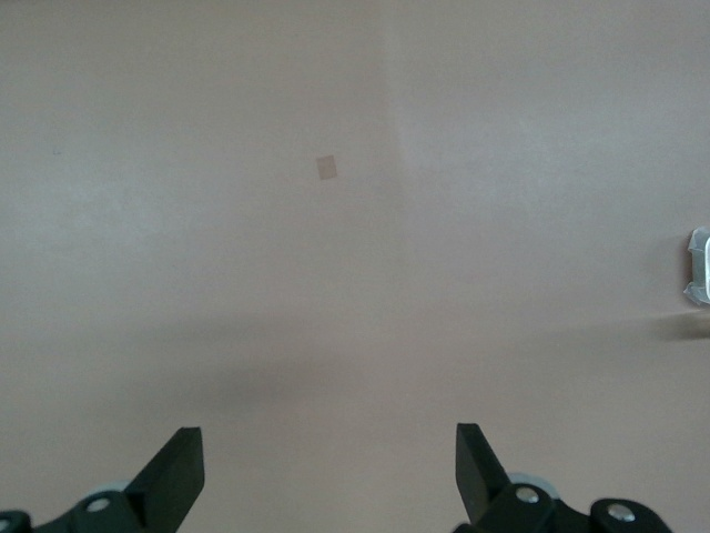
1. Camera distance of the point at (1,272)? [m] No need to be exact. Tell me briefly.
From the lens, the point at (1,272) is about 0.59m away.
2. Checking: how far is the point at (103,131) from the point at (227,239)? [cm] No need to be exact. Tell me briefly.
The vector from the point at (103,131) to the point at (227,239) has a length of 22cm.
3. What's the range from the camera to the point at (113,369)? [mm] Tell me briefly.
The distance between the lens and the point at (113,369) is 602mm.
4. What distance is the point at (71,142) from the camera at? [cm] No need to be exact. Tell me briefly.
The estimated depth of the point at (71,142) from the camera is 57cm.
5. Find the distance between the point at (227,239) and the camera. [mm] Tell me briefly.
The distance between the lens and the point at (227,239) is 582mm.
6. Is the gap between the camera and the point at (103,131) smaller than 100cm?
Yes
